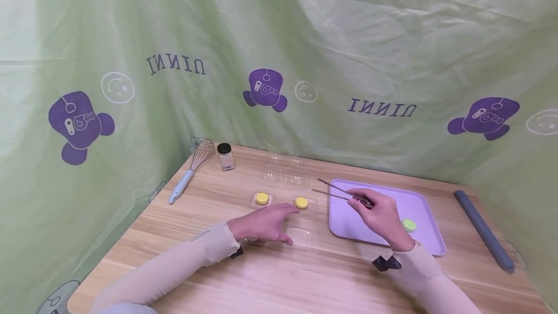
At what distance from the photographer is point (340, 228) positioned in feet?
1.85

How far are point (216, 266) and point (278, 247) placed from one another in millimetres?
154

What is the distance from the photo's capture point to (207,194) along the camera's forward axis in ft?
2.05

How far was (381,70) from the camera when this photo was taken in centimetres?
48.3

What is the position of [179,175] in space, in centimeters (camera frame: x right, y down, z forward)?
(-32.2, 6.5, 65.4)

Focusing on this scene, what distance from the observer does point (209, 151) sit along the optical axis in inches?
29.38

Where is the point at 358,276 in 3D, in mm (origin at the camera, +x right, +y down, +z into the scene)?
(186, 311, 477)

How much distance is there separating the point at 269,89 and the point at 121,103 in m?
0.36

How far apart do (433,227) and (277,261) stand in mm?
447

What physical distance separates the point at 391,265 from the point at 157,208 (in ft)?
1.98

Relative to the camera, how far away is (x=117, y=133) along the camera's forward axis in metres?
0.48

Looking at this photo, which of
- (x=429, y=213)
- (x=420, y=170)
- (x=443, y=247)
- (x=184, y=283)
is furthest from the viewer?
(x=420, y=170)

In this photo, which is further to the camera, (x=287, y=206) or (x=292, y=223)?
(x=292, y=223)

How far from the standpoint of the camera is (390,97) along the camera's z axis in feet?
1.75

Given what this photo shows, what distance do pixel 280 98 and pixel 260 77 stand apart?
8.8cm

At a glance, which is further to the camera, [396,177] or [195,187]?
[396,177]

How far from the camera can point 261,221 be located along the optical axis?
17.43 inches

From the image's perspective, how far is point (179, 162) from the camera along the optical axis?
0.77m

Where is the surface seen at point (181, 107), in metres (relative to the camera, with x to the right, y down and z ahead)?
(-0.343, -0.194, 0.707)

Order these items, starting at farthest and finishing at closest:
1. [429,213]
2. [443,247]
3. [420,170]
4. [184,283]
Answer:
1. [420,170]
2. [429,213]
3. [443,247]
4. [184,283]

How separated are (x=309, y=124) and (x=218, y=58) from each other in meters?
0.34

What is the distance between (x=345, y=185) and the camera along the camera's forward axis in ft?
2.16

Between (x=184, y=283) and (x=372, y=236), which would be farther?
(x=372, y=236)
